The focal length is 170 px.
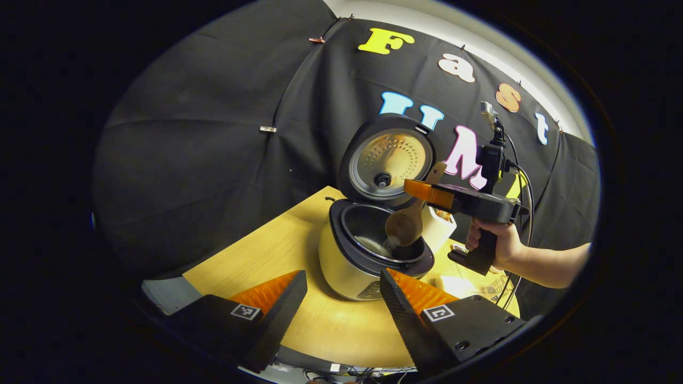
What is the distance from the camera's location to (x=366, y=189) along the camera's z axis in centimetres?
41.9

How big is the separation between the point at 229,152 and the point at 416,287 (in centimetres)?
83.7

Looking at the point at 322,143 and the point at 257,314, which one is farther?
the point at 322,143

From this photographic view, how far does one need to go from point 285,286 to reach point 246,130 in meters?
0.811

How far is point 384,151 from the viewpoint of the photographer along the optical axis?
14.31 inches

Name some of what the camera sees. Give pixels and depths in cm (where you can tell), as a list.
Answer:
- light wooden counter [256, 256]: 33.6 cm
- little white rice [373, 246]
- spoon [405, 224]

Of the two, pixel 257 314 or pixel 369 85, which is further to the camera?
pixel 369 85

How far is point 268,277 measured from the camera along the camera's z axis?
0.295m

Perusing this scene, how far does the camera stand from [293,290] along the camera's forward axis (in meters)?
0.106

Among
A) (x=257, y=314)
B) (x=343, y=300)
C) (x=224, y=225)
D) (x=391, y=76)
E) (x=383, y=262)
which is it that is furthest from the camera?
(x=224, y=225)

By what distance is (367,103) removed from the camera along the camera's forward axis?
72.3cm

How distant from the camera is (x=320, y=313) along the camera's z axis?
0.837 feet

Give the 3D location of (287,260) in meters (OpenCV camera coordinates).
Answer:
(-0.131, 0.173, 0.363)

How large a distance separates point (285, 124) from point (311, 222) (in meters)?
0.619

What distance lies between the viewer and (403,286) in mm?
108

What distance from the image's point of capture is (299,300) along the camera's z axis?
116mm

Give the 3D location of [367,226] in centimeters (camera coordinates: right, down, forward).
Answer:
(6.7, 9.5, 45.1)

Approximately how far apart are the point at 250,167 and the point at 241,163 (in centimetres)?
7.3
